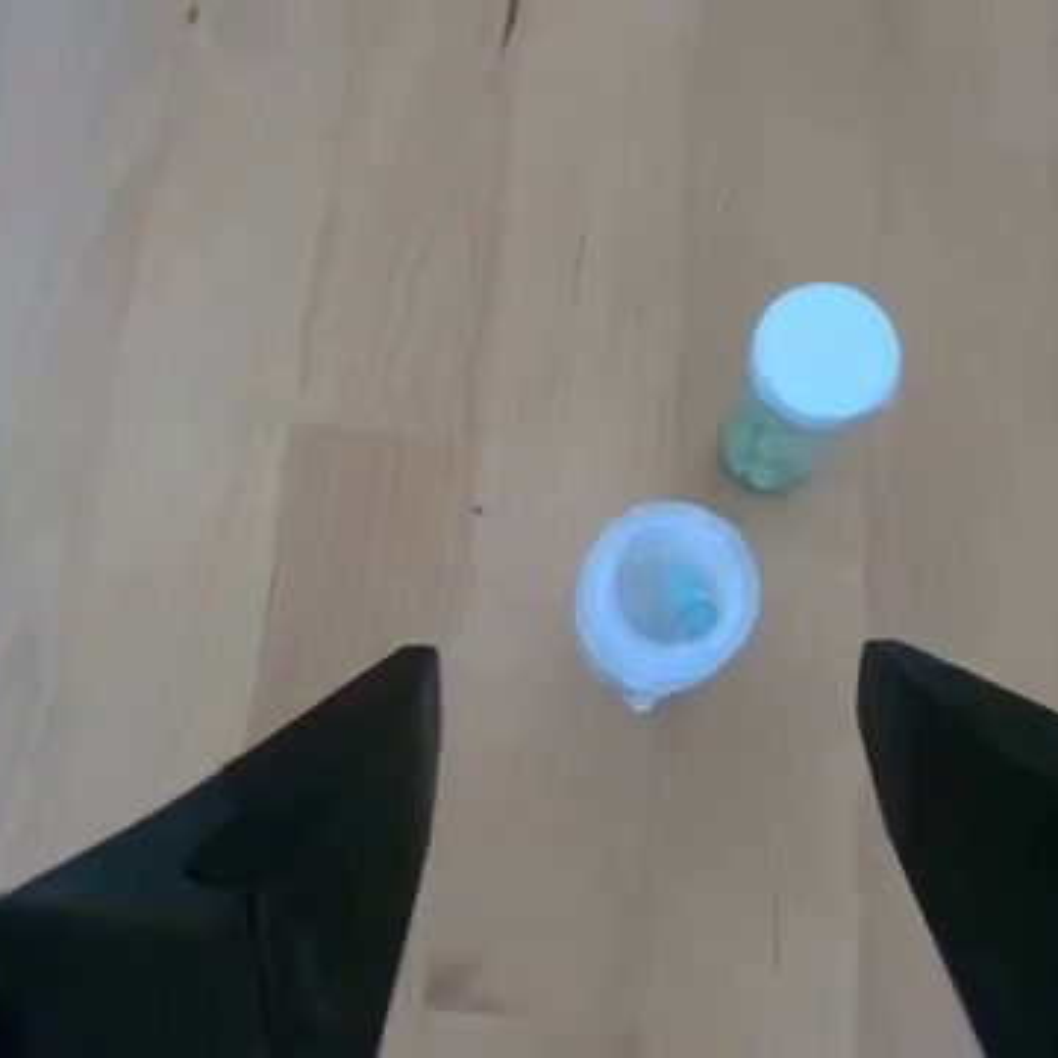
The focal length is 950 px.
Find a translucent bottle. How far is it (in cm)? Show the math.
Pixel: (827, 348)
Edges: (753, 336), (841, 431)
Apparent size = √((841 - 753)² + (431 - 336)²) = 129 px
Real size ≈ 2.3 cm
Distance = focal length × real size / apparent size = 950 × 2.3 / 129 = 16.9 cm
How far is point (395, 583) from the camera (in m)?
0.227
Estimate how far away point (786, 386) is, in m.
0.170
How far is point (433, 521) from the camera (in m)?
0.230
